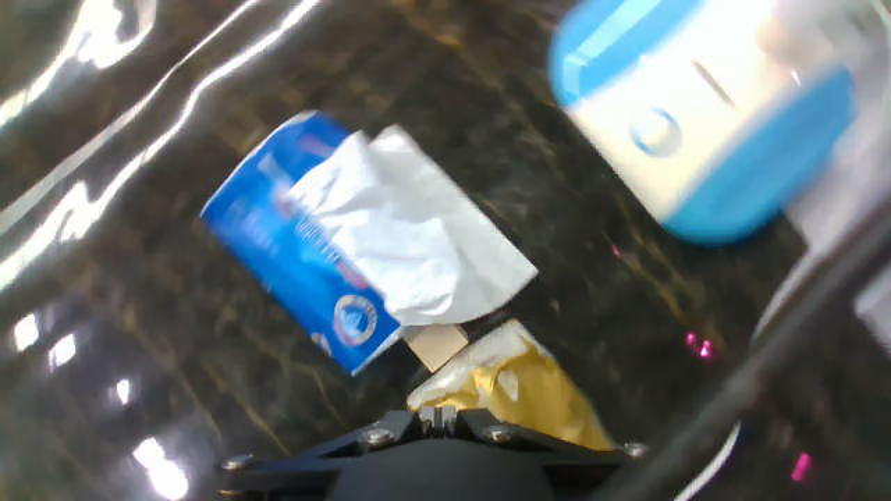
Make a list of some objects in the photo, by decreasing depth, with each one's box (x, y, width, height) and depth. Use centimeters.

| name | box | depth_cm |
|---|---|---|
| blue and white container | [549, 0, 306, 245] | 39.3 |
| blue packet | [202, 113, 198, 261] | 38.9 |
| crumpled white tissue | [288, 125, 249, 201] | 38.2 |
| yellow foil wrapper | [408, 320, 209, 131] | 37.6 |
| blue and white container | [202, 113, 335, 261] | 37.2 |

